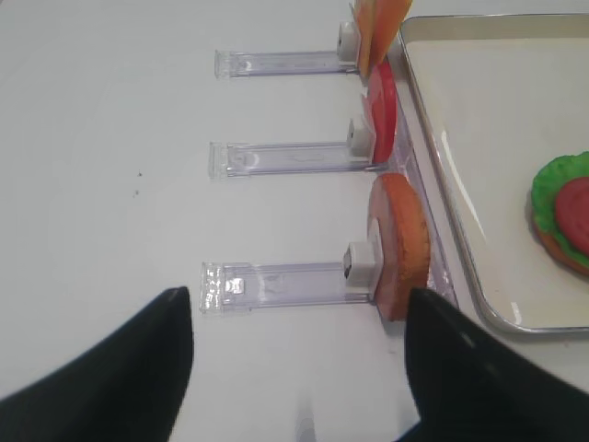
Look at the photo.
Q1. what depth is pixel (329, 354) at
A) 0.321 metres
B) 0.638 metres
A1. A) 0.321 metres

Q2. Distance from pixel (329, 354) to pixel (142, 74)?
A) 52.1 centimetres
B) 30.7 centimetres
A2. B) 30.7 centimetres

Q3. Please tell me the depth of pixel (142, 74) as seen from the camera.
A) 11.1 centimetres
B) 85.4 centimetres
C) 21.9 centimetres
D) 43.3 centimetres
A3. D) 43.3 centimetres

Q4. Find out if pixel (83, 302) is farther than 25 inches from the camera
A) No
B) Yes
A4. A) No

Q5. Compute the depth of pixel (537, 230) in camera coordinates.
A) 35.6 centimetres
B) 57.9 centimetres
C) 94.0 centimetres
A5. A) 35.6 centimetres

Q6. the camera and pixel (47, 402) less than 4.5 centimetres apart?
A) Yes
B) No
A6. B) No

